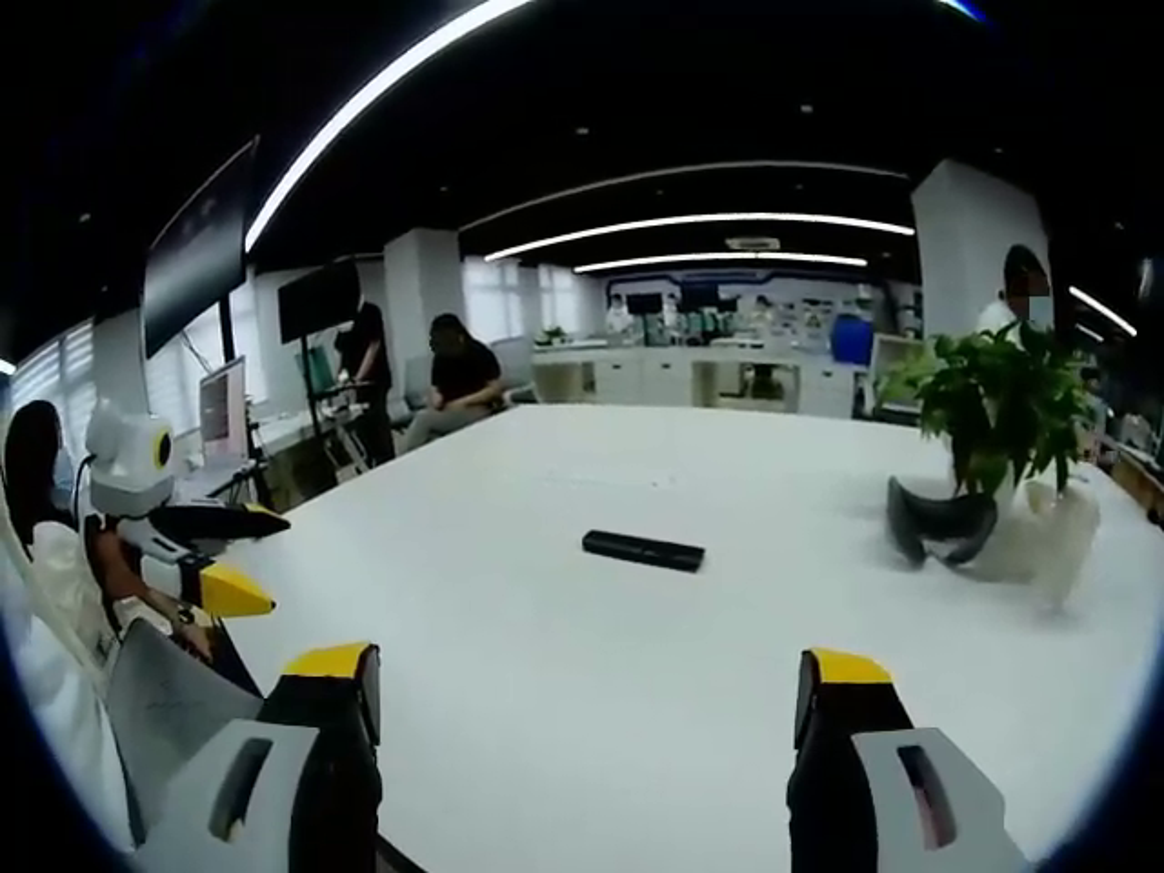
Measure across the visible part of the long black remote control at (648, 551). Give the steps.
Actual size: about 14.7 cm
Opposite edges: (582, 540), (701, 561)
Size in the image = sqrt((701 - 582)^2 + (561 - 540)^2) = 121 px
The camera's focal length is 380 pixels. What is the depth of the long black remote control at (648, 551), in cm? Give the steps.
Distance from the camera = focal length * actual size / size in the image = 380 * 14.7 / 121 = 46.2 cm
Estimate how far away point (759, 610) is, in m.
0.333
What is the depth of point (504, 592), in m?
0.404
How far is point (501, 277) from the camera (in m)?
4.497
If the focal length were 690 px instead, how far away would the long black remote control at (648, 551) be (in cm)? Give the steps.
Distance from the camera = focal length * actual size / size in the image = 690 * 14.7 / 121 = 83.8 cm
